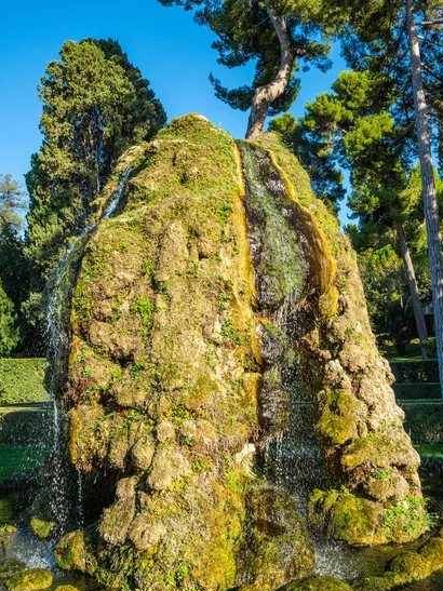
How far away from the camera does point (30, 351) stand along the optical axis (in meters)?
28.9

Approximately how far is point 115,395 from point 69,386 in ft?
2.44

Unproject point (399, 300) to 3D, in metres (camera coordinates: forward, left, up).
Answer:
(36.99, -12.02, -0.37)

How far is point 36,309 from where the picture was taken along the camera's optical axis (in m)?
27.2

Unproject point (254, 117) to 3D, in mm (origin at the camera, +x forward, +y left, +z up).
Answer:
(18403, -1100, 5944)

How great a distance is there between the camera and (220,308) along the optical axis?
748 centimetres

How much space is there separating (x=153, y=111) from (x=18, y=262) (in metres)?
11.1

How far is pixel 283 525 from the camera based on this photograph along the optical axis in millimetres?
6487

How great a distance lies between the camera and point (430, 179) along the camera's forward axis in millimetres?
18027

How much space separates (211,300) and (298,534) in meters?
3.15

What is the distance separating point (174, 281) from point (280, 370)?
6.54 feet

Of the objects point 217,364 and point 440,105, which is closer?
point 217,364

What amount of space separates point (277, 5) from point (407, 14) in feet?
14.9

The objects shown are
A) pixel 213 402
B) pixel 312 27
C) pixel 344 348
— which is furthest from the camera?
pixel 312 27

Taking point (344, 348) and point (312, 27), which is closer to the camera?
point (344, 348)

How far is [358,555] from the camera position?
280 inches

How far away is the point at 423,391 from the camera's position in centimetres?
2185

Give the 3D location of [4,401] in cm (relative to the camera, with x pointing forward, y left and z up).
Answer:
(2386, 944, -462)

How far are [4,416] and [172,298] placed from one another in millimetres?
12414

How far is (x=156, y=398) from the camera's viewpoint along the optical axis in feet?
22.7

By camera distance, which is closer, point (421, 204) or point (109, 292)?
point (109, 292)

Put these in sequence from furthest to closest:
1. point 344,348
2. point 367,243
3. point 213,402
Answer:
1. point 367,243
2. point 344,348
3. point 213,402

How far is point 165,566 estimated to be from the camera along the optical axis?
5.95 metres
